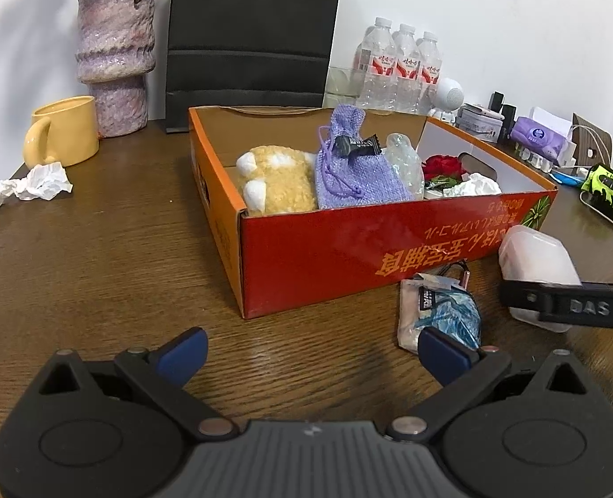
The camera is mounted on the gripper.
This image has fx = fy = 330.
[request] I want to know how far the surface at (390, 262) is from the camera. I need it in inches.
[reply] Approx. 8.3 in.
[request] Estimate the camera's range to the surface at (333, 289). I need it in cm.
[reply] Approx. 20.3 cm.
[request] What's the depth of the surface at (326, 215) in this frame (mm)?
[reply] Approx. 160 mm.
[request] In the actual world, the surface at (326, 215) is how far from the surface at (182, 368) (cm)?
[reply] Approx. 9.6 cm.
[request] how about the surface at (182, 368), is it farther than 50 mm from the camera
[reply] Yes.
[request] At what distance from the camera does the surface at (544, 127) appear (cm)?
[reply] Approx. 60.1 cm.
